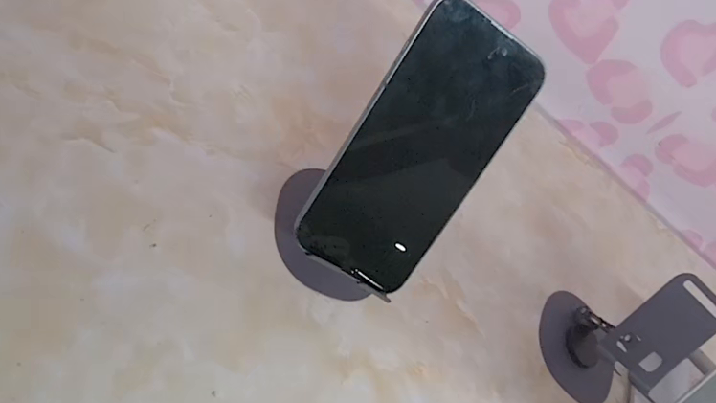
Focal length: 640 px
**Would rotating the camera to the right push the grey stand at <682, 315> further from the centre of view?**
no

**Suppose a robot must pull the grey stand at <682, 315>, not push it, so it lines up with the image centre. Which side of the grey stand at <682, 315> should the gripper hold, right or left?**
left

